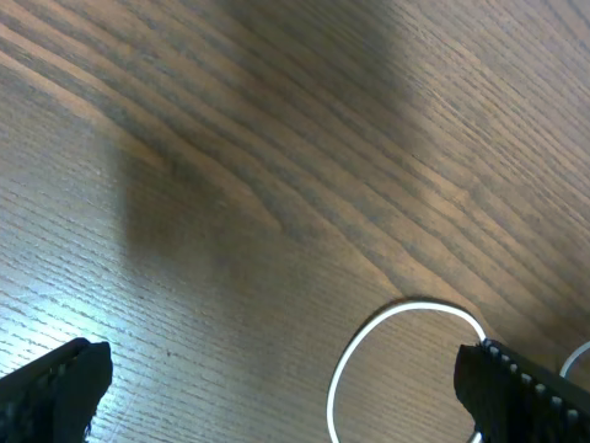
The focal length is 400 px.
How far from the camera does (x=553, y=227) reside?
0.829 ft

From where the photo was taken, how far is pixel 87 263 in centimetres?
17.1

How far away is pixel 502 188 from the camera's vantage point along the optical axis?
23.9 cm

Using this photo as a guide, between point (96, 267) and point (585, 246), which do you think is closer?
point (96, 267)

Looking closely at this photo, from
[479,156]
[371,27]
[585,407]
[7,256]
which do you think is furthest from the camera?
[479,156]

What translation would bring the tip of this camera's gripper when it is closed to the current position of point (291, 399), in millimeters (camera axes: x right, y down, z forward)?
(1, 56, 107)

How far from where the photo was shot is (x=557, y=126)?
25.1cm

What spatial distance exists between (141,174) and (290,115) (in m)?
0.076

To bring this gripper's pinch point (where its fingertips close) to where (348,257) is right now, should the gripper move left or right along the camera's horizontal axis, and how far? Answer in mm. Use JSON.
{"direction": "right", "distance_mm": 31}

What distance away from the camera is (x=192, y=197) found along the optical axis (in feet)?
0.601

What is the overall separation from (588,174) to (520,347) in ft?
0.395

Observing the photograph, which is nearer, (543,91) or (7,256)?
(7,256)

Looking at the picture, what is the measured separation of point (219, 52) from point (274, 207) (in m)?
0.077

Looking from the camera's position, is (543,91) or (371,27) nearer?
(371,27)

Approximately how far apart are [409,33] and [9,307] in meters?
0.233

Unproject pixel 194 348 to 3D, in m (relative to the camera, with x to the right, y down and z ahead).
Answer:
(-0.047, 0.060, 0.186)

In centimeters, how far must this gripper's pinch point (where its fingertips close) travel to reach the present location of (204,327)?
10.2

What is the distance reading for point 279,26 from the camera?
0.193 meters

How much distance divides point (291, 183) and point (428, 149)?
0.268ft

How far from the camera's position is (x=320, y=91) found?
20.1 centimetres

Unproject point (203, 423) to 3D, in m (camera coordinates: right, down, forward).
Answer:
(-0.044, 0.097, 0.189)

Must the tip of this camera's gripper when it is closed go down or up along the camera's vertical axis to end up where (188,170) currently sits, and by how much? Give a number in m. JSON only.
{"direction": "up", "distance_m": 0.057}

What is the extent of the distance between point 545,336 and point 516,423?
20.7 cm

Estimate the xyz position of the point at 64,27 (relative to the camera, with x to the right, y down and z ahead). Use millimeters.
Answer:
(-97, -81, 164)

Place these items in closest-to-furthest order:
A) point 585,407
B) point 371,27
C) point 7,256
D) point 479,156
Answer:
point 585,407 < point 7,256 < point 371,27 < point 479,156

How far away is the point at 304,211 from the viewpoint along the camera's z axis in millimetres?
201

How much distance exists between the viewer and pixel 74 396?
0.087 meters
